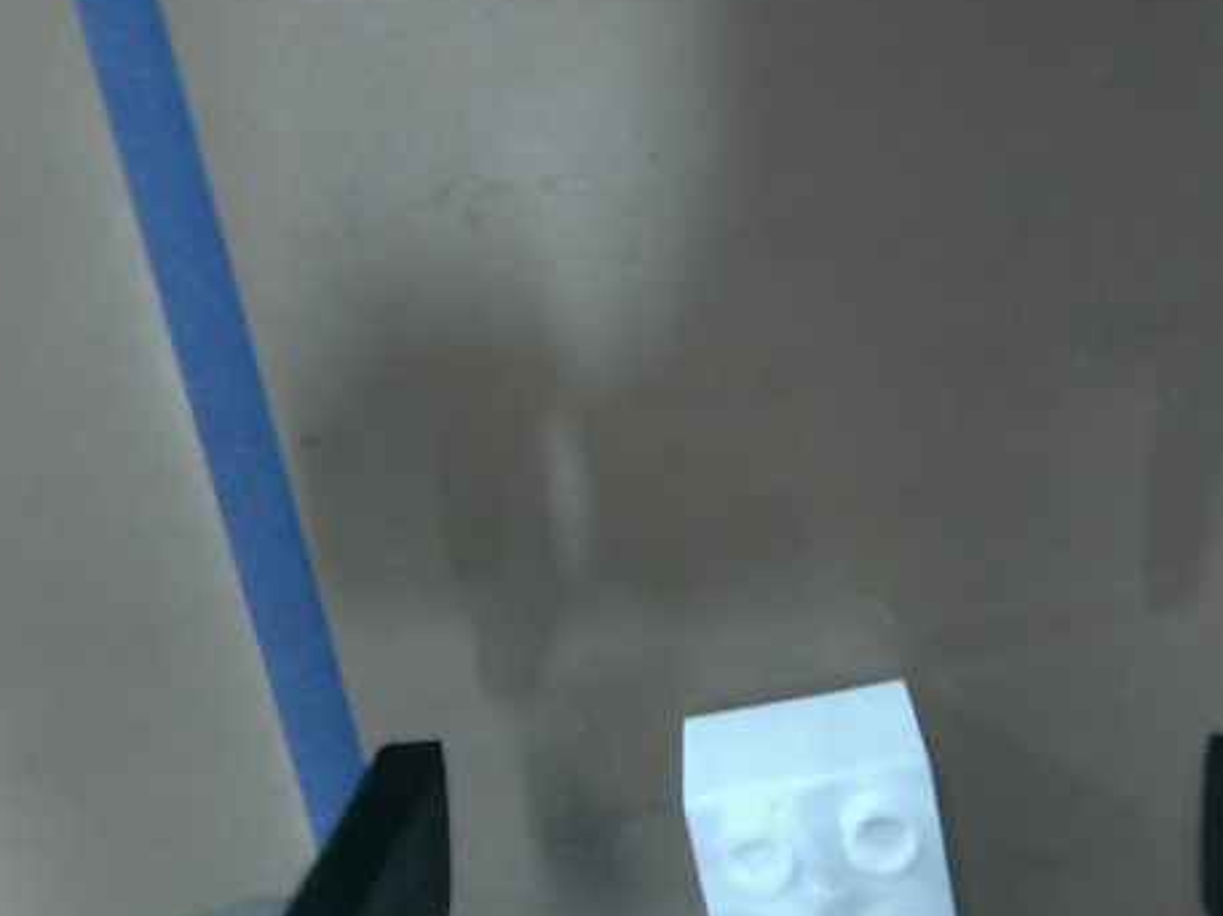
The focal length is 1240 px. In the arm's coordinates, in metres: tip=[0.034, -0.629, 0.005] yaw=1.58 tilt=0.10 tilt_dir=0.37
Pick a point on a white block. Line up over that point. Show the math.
White block: at (814, 823)
Where the gripper would land: (829, 744)
Error right in the picture ≈ -0.002 m
Error up in the picture ≈ -0.008 m
Picture right, in the arm's axes = (cos(yaw), sin(yaw)) = (cos(1.58), sin(1.58)) = (-0.009, 1.000)
Picture up, in the arm's axes = (-sin(yaw), cos(yaw)) = (-1.000, -0.009)
Move = error right * picture right + error up * picture up = -0.002 * (-0.009, 1.000) + (-0.008) * (-1.000, -0.009) = (0.008, -0.002) m
New position = tip + move = (0.034, -0.629) + (0.008, -0.002) = (0.042, -0.631) m
Distance to move = sqrt(0.008^2 + (-0.002)^2) = 0.008 m
Lined up already (within 0.02 m)? 0.008 < 0.02, so yes
